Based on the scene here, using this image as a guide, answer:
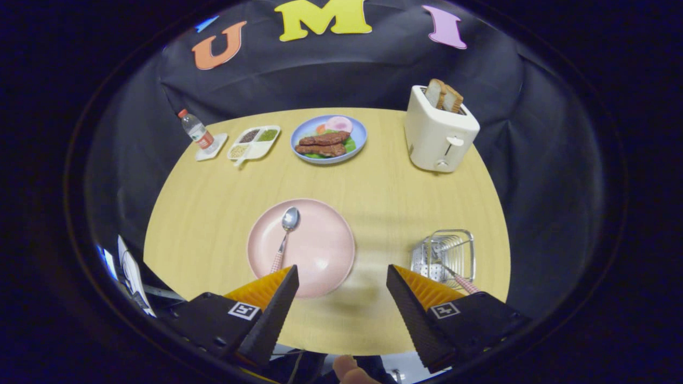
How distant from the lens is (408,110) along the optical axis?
0.398m

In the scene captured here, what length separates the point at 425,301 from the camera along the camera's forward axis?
0.244ft

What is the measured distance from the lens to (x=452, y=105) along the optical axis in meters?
0.276

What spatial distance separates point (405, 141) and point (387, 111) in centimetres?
18.5

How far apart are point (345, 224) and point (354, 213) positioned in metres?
0.045

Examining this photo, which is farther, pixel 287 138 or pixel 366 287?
pixel 287 138

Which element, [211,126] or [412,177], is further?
[211,126]

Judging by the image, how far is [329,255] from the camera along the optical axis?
285 millimetres

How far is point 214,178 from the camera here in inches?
16.54

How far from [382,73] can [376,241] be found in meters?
0.633

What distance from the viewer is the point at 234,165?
1.450 feet

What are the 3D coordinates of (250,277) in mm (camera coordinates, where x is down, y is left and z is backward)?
(189, 179, -264)

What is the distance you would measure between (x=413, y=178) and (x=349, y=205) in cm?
16.8

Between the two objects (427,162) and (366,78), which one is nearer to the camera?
(427,162)

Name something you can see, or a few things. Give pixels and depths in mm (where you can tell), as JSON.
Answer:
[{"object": "small water bottle", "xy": [195, 129]}, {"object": "white coaster", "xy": [211, 148], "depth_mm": 456}, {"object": "white divided tray", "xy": [254, 142], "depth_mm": 458}, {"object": "pink plate", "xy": [321, 256], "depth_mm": 286}, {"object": "wooden table", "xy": [386, 197], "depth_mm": 355}, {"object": "fork", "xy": [457, 277]}]

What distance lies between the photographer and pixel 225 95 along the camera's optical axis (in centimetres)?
52.8

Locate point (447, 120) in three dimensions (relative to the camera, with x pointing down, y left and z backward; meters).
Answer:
(-0.155, -0.194, -0.249)

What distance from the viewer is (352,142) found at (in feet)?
1.438
